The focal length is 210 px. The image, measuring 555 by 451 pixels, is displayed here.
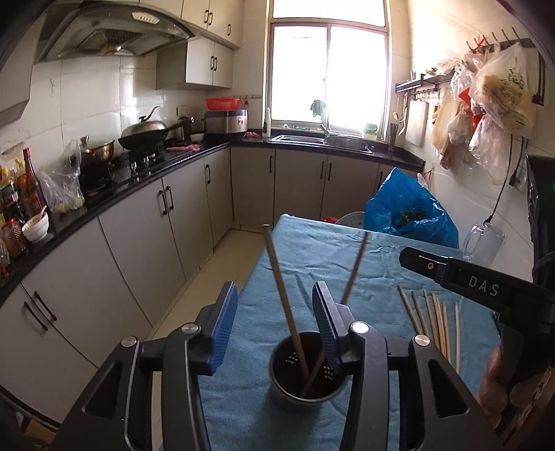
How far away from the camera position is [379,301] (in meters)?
0.366

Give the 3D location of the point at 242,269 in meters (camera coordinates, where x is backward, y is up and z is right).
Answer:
(-1.456, -0.261, -0.231)

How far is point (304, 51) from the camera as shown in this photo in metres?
1.472

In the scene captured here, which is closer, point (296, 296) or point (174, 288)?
point (296, 296)

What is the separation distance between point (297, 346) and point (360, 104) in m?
2.068

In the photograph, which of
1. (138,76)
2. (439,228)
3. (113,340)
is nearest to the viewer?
(439,228)

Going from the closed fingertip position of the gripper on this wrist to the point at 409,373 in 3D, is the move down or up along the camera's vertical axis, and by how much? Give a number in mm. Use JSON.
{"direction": "down", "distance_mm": 19}

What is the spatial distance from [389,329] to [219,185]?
1.413 m

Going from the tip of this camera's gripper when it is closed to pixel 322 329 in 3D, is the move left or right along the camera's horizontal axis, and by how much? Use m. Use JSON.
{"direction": "right", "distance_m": 0.022}

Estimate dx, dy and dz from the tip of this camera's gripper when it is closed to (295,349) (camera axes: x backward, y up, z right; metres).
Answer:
(-0.073, -0.091, 0.021)

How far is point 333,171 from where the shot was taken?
1.416 metres

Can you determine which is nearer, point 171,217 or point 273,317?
point 273,317

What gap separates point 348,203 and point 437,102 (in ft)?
3.297

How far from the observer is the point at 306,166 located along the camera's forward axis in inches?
57.04

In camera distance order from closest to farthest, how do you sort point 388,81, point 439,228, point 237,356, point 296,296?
point 237,356 → point 296,296 → point 439,228 → point 388,81

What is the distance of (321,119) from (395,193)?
1.130m

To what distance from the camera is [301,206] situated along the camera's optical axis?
1.624 meters

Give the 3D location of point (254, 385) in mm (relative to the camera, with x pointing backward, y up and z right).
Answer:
(-232, -206, -29)

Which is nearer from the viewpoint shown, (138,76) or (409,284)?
(409,284)

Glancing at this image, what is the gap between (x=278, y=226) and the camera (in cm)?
57.6

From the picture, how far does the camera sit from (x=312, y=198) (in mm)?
1567

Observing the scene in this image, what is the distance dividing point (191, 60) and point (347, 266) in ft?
5.286

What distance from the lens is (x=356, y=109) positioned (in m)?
1.644

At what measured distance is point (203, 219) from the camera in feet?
4.455

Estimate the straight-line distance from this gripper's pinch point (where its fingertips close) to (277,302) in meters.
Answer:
0.249

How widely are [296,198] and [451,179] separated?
43.51 inches

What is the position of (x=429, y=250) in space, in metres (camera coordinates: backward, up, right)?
(-0.509, -0.056, 0.455)
